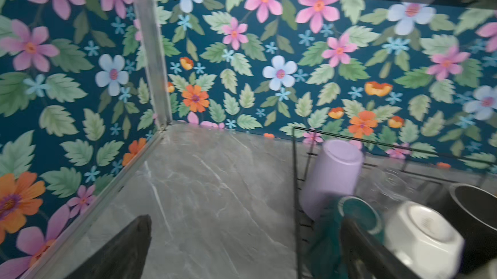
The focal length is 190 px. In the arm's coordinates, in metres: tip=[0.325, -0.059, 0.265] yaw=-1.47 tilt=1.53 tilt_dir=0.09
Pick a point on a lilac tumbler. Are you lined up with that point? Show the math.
Lilac tumbler: at (331, 181)
Going straight down, the gripper lands: below the image
Error right in the image ≈ 0.153 m
Error up in the image ≈ 0.159 m
Image right, in the arm's axes = (cos(yaw), sin(yaw)) = (cos(-1.47), sin(-1.47)) = (0.101, -0.995)
Image up, in the arm's axes = (-sin(yaw), cos(yaw)) = (0.995, 0.101)
Move = error right × image right + error up × image up = 0.153 × (0.101, -0.995) + 0.159 × (0.995, 0.101) = (0.174, -0.136) m
Target = tip + move = (0.325, -0.059) + (0.174, -0.136) = (0.499, -0.195) m
Length of the move = √(0.174² + (-0.136)²) = 0.221 m
Lined up (within 0.02 m)? 0.221 ≥ 0.02, so no
